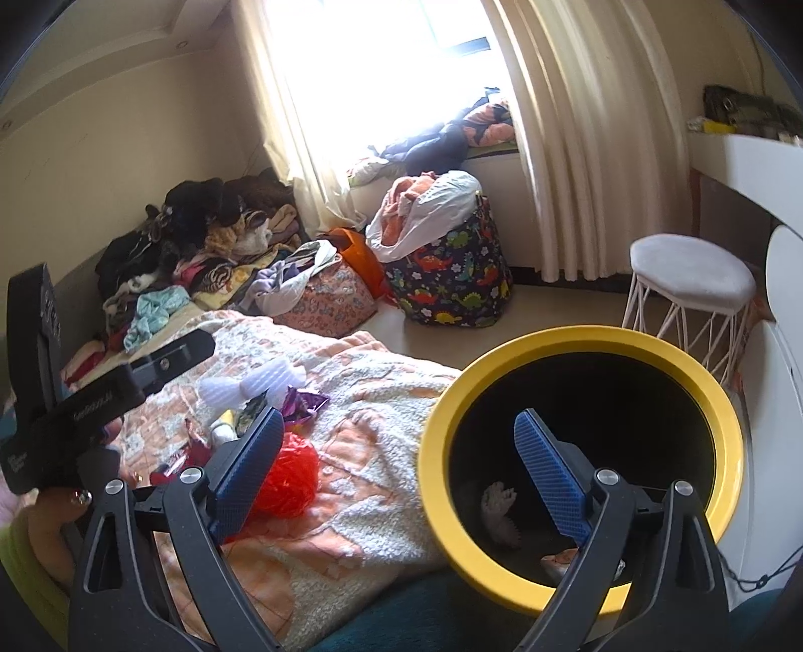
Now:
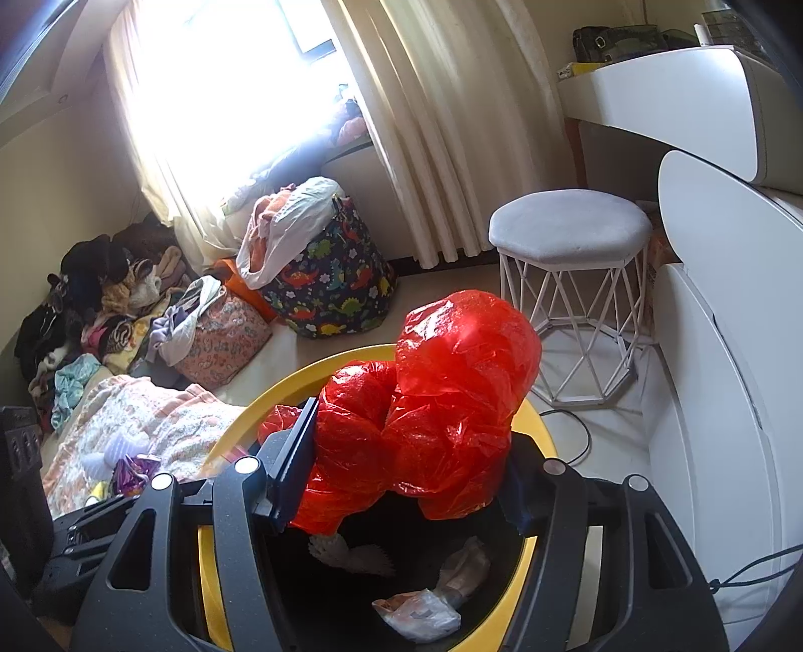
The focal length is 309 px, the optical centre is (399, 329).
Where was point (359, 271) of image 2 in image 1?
[486, 269]
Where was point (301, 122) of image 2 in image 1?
[442, 115]
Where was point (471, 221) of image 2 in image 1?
[596, 246]
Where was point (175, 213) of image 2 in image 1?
[297, 174]
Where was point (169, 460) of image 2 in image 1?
[348, 399]
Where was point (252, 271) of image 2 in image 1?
[385, 244]
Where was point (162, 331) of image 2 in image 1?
[267, 282]
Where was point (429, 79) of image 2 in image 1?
[579, 104]
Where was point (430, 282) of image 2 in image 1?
[541, 295]
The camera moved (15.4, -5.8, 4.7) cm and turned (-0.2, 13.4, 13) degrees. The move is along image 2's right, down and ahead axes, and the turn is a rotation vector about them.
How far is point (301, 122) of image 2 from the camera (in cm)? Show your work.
Same point in image 1: (442, 115)
Lens distortion: too large to triangulate
Depth by eye ≈ 121.2 cm
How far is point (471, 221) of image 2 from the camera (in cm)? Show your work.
Same point in image 1: (596, 246)
Lens distortion: too large to triangulate
Depth by eye ≈ 107.1 cm
